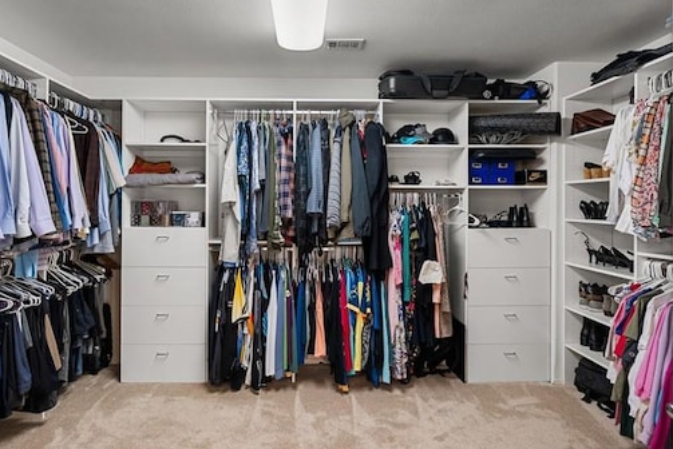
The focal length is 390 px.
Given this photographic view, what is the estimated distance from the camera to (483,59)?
267 centimetres

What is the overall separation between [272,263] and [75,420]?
1423mm

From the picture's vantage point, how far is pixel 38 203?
1.68 m

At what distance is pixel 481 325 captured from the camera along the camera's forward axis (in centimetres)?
281

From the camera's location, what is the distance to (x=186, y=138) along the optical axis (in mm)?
2923

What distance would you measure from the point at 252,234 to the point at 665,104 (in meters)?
2.22

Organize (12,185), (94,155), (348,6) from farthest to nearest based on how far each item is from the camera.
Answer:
(94,155) → (348,6) → (12,185)

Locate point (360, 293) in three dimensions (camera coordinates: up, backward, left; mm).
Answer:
(-445, -2594, -149)

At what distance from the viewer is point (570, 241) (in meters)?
2.79

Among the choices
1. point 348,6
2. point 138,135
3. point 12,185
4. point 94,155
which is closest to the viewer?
point 12,185

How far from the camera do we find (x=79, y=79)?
2794mm

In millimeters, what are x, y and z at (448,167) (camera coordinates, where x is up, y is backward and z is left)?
(455, -3114, -875)

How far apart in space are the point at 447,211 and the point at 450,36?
127cm

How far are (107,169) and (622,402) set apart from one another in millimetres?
3210

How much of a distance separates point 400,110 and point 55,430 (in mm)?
2968

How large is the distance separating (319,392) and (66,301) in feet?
5.46

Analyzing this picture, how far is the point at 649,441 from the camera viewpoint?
70.6 inches

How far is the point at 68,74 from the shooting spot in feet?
8.93

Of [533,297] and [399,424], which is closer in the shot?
[399,424]

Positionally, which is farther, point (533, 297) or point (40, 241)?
point (533, 297)

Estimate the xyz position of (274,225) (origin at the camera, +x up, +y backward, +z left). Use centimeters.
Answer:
(0, -251, 41)

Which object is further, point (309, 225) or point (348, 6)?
point (309, 225)

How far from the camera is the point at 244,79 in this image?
115 inches
